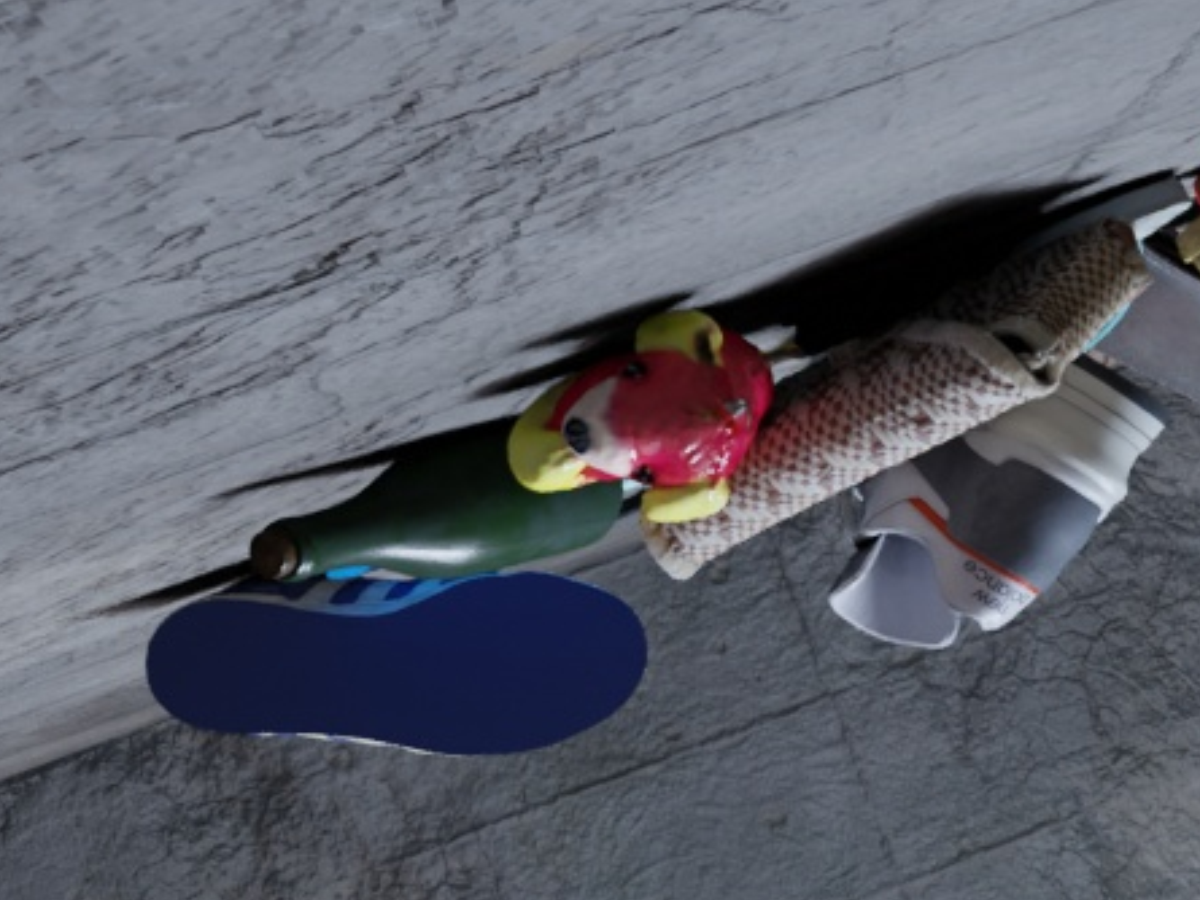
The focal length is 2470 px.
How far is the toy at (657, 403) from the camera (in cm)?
84.6
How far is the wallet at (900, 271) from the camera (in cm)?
93.4
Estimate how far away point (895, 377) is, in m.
0.883
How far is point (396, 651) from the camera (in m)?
1.182
